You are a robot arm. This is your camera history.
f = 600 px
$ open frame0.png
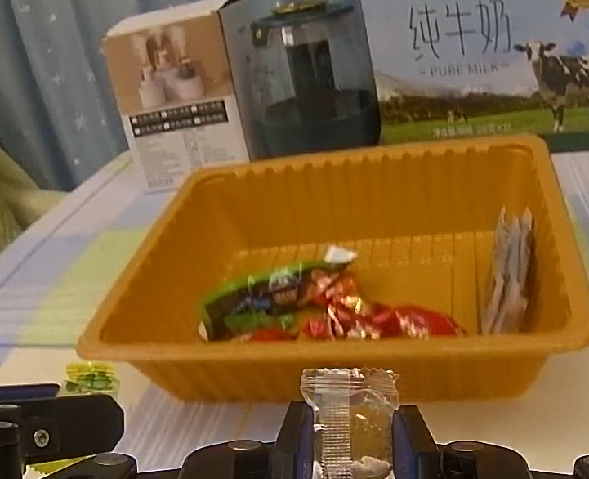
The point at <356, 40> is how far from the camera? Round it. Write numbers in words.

fifty-seven centimetres

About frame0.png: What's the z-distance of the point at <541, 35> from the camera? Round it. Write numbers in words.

fifty centimetres

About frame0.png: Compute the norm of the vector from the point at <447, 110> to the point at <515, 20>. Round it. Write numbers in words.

eleven centimetres

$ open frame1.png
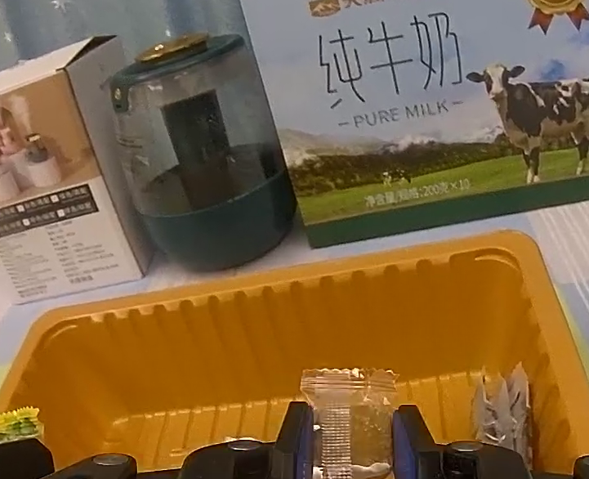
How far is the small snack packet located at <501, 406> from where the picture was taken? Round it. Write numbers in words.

twenty-two centimetres

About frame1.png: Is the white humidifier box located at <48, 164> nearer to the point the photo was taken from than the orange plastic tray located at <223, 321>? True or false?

false

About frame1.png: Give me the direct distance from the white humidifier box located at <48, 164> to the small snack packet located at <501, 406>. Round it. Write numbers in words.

thirty-seven centimetres

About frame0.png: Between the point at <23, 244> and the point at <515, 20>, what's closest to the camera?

the point at <515, 20>

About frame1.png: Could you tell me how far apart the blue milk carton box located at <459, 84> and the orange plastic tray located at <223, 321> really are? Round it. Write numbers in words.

twenty-two centimetres

